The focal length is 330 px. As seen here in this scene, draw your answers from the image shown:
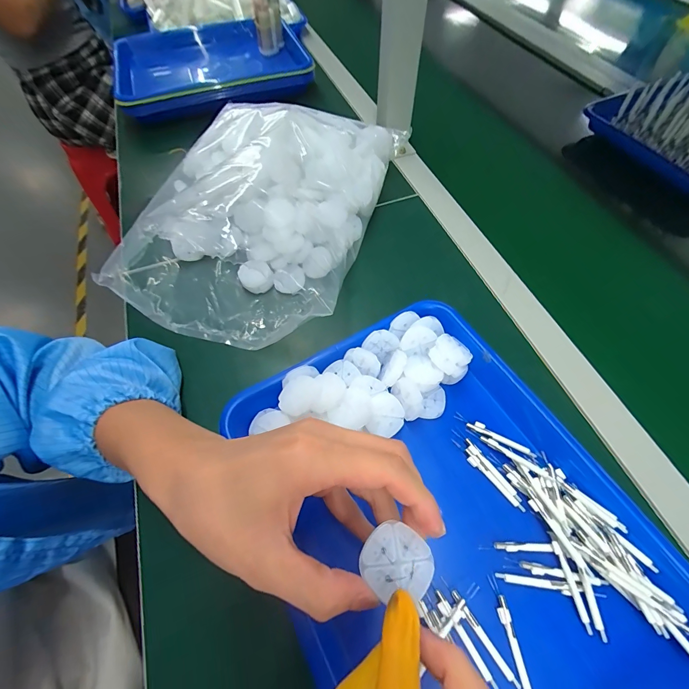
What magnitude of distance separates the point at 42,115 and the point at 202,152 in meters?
0.97

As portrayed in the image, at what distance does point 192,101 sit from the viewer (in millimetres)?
596

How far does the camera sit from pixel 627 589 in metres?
0.23

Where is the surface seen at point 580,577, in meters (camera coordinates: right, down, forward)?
(0.169, 0.167, 0.240)

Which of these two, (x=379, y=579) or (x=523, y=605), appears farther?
(x=523, y=605)

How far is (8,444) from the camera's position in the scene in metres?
0.25

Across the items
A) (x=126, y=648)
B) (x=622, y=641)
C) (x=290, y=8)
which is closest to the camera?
(x=622, y=641)

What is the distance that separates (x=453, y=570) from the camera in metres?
0.24

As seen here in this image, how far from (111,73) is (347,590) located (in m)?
1.52

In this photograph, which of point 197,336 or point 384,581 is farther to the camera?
point 197,336

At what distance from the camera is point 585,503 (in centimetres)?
25.4

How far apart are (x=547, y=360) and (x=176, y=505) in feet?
1.17

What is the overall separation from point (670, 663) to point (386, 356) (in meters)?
0.27

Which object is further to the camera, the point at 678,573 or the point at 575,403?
the point at 575,403

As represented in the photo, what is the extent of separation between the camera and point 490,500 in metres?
0.27

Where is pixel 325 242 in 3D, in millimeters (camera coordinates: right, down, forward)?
(-22, -119, 391)

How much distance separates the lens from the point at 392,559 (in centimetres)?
17.2

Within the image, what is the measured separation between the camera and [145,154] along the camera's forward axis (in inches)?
23.13

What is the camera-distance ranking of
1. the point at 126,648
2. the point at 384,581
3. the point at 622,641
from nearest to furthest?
1. the point at 384,581
2. the point at 622,641
3. the point at 126,648

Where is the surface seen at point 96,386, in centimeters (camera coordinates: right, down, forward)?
(-19.5, 3.3, 26.2)

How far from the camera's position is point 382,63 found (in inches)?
17.41

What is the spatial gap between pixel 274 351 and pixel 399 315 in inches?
5.09

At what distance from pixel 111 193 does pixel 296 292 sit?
53.13 inches
